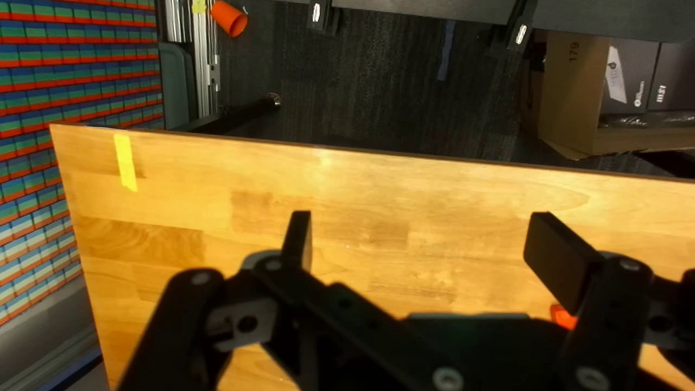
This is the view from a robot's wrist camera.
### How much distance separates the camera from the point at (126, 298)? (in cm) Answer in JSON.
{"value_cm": 70.8}

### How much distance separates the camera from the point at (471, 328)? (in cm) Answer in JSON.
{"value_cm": 9.2}

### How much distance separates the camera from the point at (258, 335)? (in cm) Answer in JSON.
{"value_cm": 11.6}

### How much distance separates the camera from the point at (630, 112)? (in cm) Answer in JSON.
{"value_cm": 96.8}

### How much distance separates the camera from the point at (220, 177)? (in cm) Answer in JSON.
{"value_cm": 59.6}

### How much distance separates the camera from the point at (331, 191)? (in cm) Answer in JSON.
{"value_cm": 57.9}

